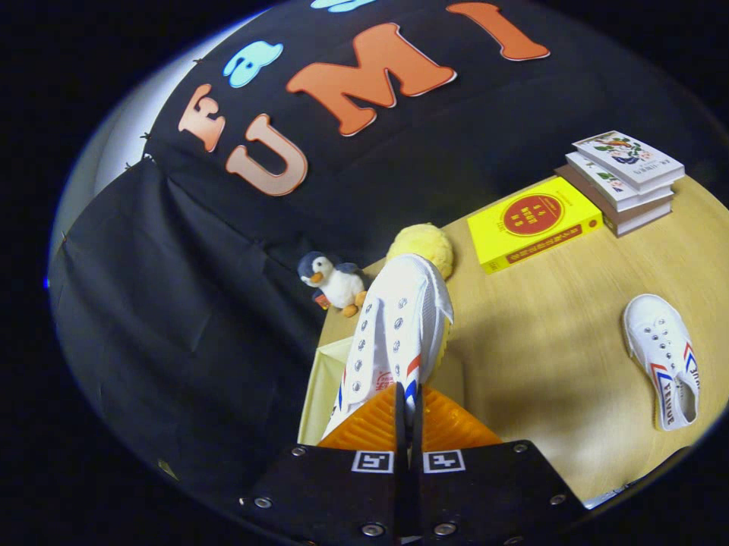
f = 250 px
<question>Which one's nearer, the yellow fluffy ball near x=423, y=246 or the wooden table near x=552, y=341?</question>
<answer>wooden table</answer>
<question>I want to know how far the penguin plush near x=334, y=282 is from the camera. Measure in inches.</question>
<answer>26.0</answer>
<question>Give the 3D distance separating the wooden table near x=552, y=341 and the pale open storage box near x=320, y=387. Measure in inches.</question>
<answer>14.7</answer>
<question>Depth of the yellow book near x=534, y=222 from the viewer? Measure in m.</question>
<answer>0.388</answer>
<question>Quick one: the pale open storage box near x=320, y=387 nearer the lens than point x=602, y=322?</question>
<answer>nope</answer>
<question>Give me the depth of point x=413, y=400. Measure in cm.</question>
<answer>11.4</answer>
